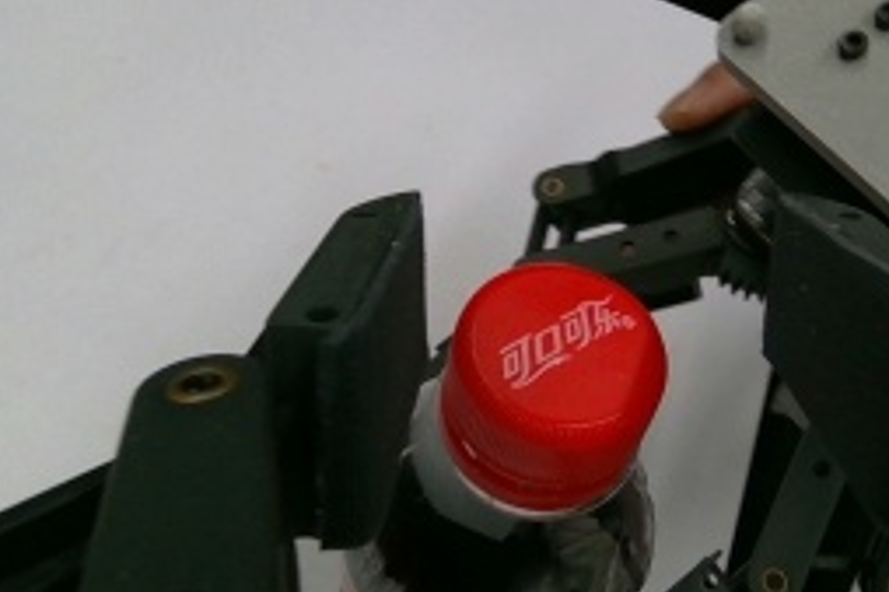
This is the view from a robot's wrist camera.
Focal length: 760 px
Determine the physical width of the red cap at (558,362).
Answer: 0.030m
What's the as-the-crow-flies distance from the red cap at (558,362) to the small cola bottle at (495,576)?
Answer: 0.045m
